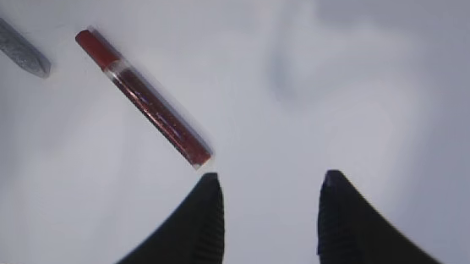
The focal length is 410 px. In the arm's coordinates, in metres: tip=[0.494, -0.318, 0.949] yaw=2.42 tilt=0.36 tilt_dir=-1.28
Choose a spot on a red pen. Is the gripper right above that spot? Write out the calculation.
Red pen: pixel (122, 74)
Going straight down, the gripper lands at: (338, 81)
Error right in the image ≈ -0.154 m
Error up in the image ≈ -0.002 m
Image right, in the arm's axes = (cos(yaw), sin(yaw)) = (cos(2.42), sin(2.42)) = (-0.751, 0.661)
Image up, in the arm's axes = (-sin(yaw), cos(yaw)) = (-0.661, -0.751)
Move = error right * image right + error up * image up = -0.154 * (-0.751, 0.661) + (-0.002) * (-0.661, -0.751) = (0.117, -0.100) m
Goal = tip + move = (0.494, -0.318) + (0.117, -0.100) = (0.611, -0.418) m
Distance to move = sqrt(0.117^2 + (-0.100)^2) = 0.154 m
Lined up (within 0.02 m)? 0.154 >= 0.02, so no
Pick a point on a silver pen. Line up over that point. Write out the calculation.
Silver pen: pixel (15, 46)
Going straight down, the gripper lands at: (338, 81)
Error right in the image ≈ -0.248 m
Error up in the image ≈ 0.014 m
Image right, in the arm's axes = (cos(yaw), sin(yaw)) = (cos(2.42), sin(2.42)) = (-0.751, 0.661)
Image up, in the arm's axes = (-sin(yaw), cos(yaw)) = (-0.661, -0.751)
Move = error right * image right + error up * image up = -0.248 * (-0.751, 0.661) + 0.014 * (-0.661, -0.751) = (0.177, -0.174) m
Goal = tip + move = (0.494, -0.318) + (0.177, -0.174) = (0.671, -0.492) m
Distance to move = sqrt(0.177^2 + (-0.174)^2) = 0.248 m
Already lined up (within 0.02 m)? 0.248 >= 0.02, so no
